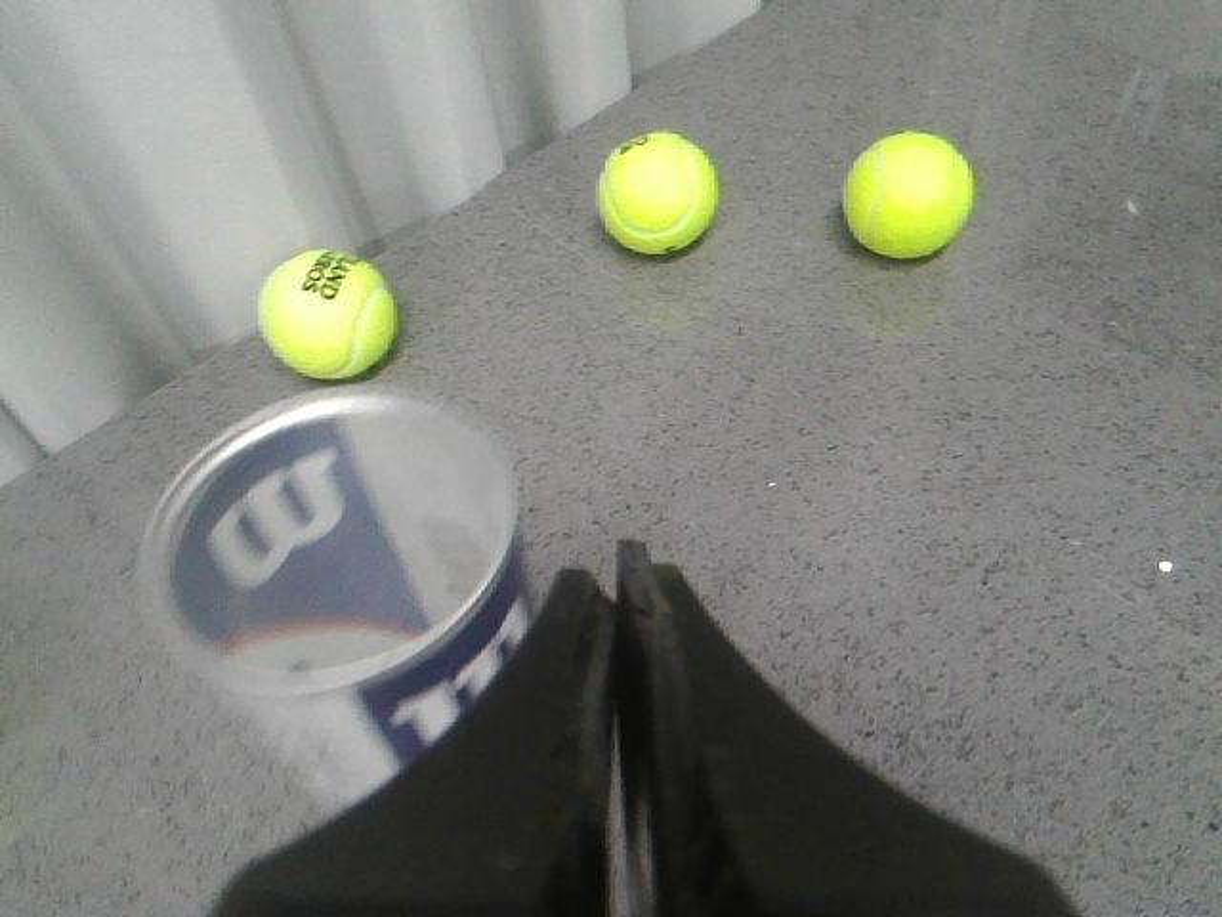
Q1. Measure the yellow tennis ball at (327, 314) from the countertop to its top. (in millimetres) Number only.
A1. 66

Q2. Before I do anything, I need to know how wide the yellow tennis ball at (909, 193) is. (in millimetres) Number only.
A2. 66

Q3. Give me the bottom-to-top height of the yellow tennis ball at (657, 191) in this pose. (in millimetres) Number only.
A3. 65

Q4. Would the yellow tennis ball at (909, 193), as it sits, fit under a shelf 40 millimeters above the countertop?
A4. No.

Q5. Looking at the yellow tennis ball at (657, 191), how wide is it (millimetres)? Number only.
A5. 67

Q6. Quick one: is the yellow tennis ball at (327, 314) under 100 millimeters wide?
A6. Yes.

